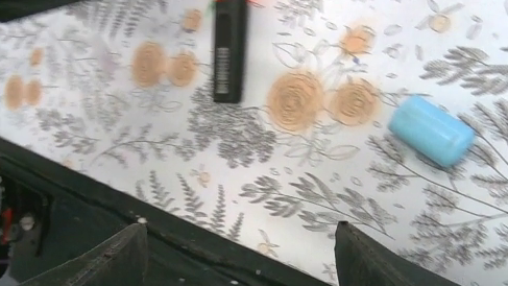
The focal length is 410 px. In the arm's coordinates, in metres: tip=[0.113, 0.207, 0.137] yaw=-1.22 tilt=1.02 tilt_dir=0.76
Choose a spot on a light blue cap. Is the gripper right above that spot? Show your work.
Light blue cap: at (443, 138)
Spot straight below the gripper: (355, 217)
Error right in the image ≈ 0.053 m
Error up in the image ≈ 0.043 m
Image right, in the arm's axes = (cos(yaw), sin(yaw)) = (cos(-1.22), sin(-1.22)) = (0.344, -0.939)
Image up, in the arm's axes = (-sin(yaw), cos(yaw)) = (0.939, 0.344)
Move = error right · image right + error up · image up = 0.053 · (0.344, -0.939) + 0.043 · (0.939, 0.344) = (0.059, -0.035) m
New position = tip + move = (0.113, 0.207) + (0.059, -0.035) = (0.172, 0.172) m
Distance to move = √(0.059² + (-0.035)²) = 0.069 m
Lined up (within 0.02 m)? 0.069 ≥ 0.02, so no
